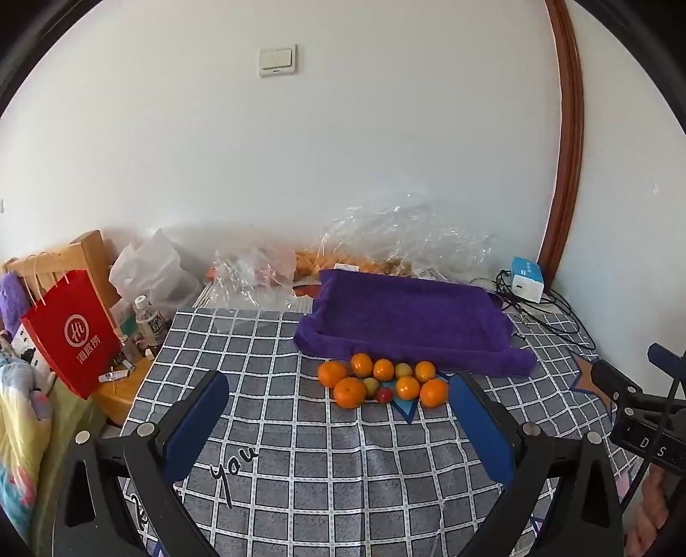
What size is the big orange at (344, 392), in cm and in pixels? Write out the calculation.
True size ≈ 4.2 cm
Edges: (333, 392), (366, 392)
Apparent size = 366 − 333 = 33 px
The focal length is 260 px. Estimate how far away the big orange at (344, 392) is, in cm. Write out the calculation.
Depth = focal length × true size / apparent size = 260 × 4.2 / 33 = 33.1 cm
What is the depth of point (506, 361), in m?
0.35
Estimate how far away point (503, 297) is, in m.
0.56
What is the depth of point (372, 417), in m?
0.31
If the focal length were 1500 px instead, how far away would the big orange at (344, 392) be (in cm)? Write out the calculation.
Depth = focal length × true size / apparent size = 1500 × 4.2 / 33 = 190.9 cm
